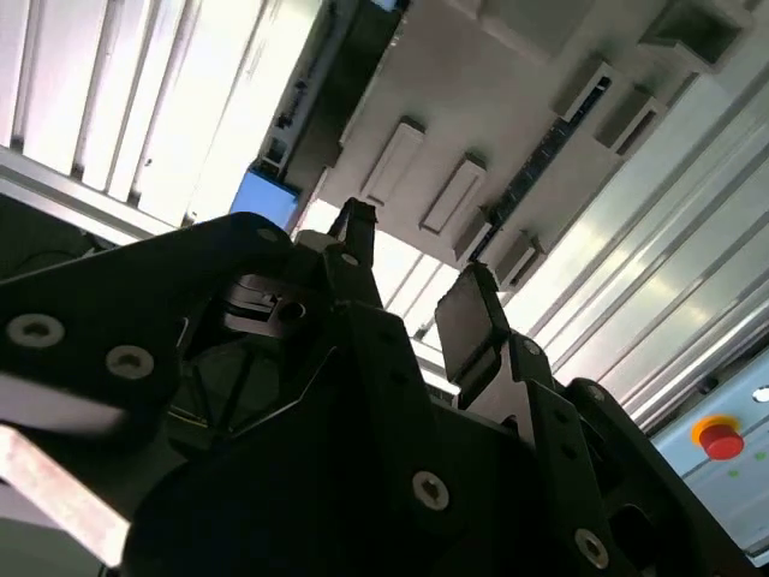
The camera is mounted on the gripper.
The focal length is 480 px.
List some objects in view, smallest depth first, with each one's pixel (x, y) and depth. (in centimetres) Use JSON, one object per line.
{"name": "red emergency stop button", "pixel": [721, 441], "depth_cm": 37.6}
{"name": "light blue control box", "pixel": [735, 491], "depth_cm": 43.8}

